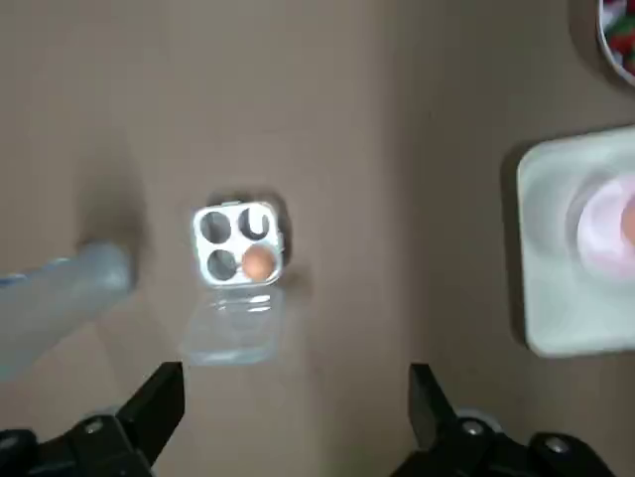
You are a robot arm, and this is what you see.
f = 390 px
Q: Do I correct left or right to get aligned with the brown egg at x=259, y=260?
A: left
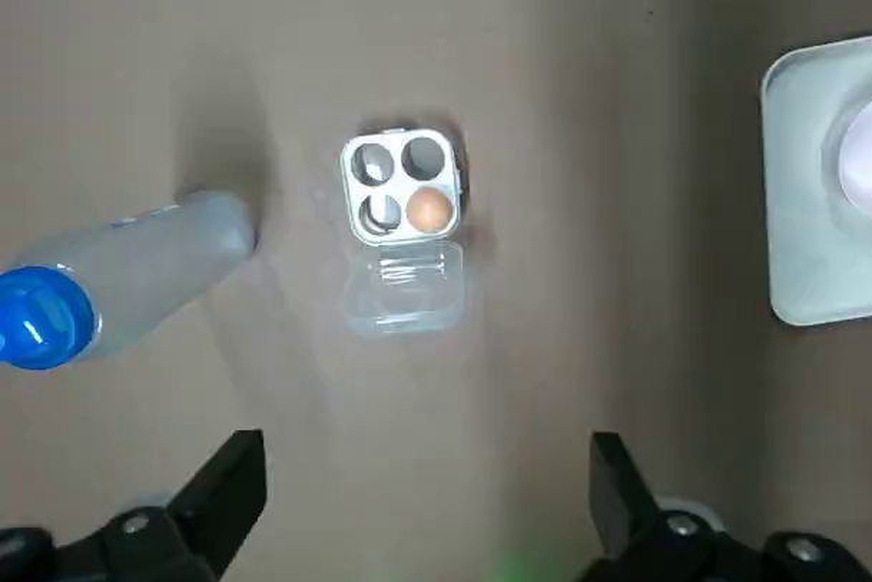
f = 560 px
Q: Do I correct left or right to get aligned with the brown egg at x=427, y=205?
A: left
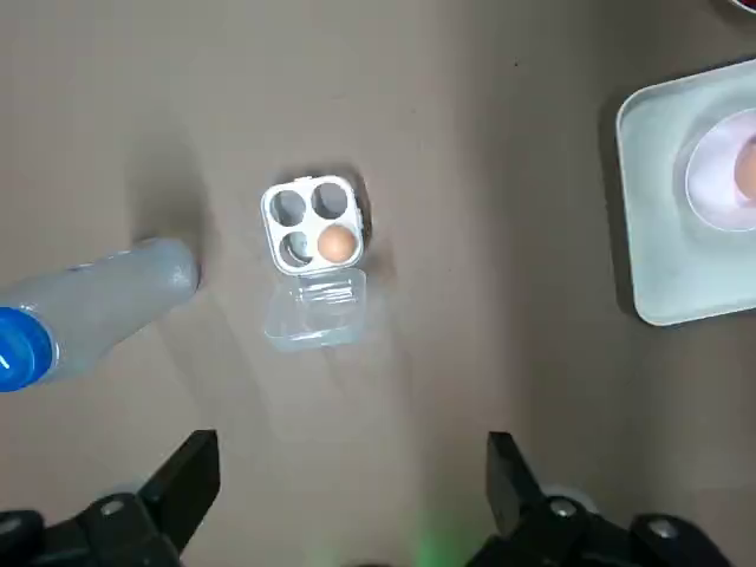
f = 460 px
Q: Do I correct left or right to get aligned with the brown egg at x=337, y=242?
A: left
